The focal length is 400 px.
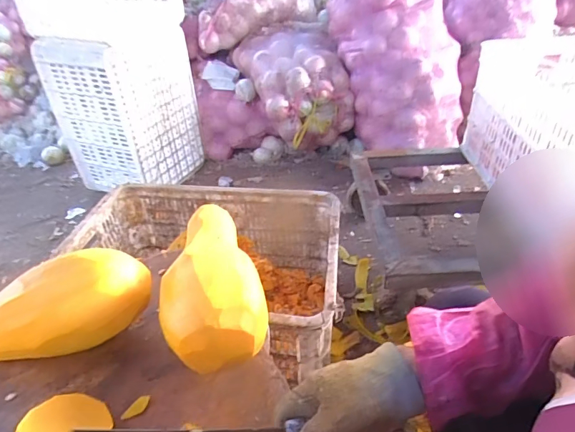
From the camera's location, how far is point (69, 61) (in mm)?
1107

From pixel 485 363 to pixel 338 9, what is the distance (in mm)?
1377

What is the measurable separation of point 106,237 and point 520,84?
43.08 inches

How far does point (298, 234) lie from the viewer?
92.3 centimetres

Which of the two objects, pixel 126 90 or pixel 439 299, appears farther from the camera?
pixel 126 90

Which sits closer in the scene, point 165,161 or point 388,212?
point 388,212

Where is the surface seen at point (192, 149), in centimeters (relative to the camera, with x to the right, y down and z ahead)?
(-34.5, -23.9, 144.1)

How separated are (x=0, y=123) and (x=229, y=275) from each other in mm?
1816

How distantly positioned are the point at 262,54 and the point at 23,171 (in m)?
1.02

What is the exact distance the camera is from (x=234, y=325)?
414mm

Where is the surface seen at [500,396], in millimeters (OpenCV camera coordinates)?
(188, 159, 351)

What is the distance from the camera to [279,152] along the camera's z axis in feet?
4.96

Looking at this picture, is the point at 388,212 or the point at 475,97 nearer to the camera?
the point at 388,212

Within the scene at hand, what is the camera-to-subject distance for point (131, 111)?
3.880ft

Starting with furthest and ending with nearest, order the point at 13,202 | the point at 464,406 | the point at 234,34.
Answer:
the point at 234,34 > the point at 13,202 > the point at 464,406

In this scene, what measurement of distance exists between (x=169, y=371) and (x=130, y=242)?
54.7cm

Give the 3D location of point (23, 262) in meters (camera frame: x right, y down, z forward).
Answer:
(-0.723, 0.128, 1.090)

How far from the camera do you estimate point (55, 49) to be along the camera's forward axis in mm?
1106

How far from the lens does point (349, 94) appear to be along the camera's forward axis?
1.37 metres

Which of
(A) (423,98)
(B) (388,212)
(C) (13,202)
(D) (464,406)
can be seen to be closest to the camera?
(D) (464,406)

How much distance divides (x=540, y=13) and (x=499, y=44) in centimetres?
45.0

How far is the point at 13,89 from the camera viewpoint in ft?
5.86

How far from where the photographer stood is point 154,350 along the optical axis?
0.52 m
